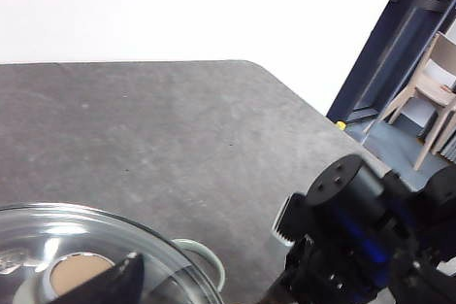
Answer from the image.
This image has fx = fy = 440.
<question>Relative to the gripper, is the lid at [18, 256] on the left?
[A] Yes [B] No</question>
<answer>[A] Yes</answer>
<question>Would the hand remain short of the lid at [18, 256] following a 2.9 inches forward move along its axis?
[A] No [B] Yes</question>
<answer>[B] Yes</answer>
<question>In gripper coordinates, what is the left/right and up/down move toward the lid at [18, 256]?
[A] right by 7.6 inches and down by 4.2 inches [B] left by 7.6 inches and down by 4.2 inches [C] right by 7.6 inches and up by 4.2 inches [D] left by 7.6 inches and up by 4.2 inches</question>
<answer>[B] left by 7.6 inches and down by 4.2 inches</answer>
